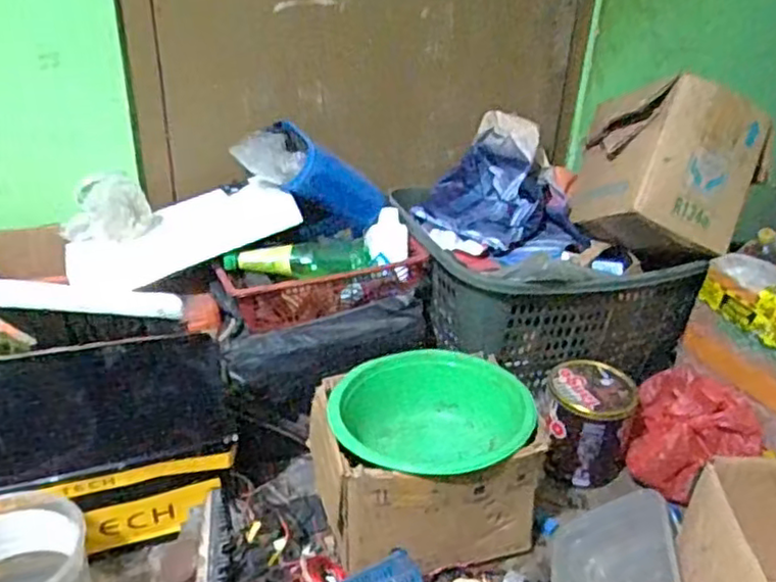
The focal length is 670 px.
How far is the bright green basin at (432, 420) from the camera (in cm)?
95.7
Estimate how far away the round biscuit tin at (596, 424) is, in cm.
113.7
